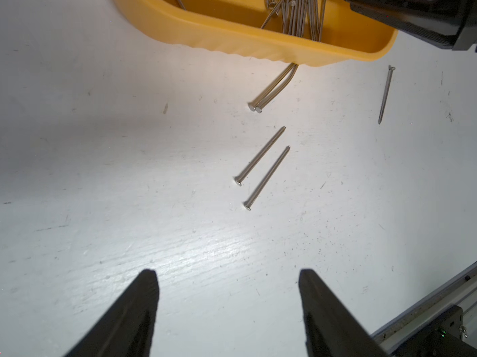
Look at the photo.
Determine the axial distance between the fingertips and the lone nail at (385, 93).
244 mm
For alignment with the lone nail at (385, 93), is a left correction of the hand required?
no
